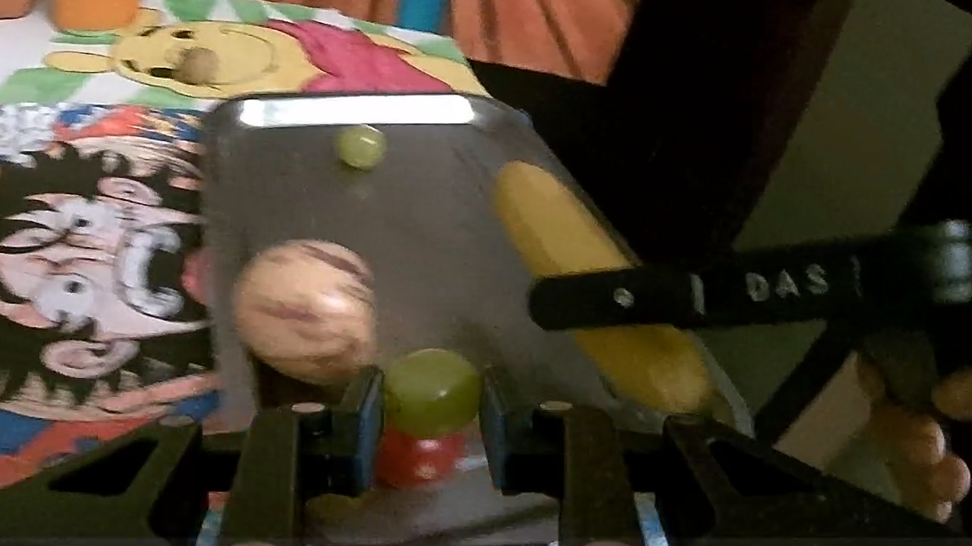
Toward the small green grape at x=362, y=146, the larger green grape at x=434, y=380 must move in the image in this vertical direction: up.
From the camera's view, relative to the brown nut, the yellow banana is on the right.
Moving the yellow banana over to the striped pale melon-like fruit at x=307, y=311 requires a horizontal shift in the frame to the left.
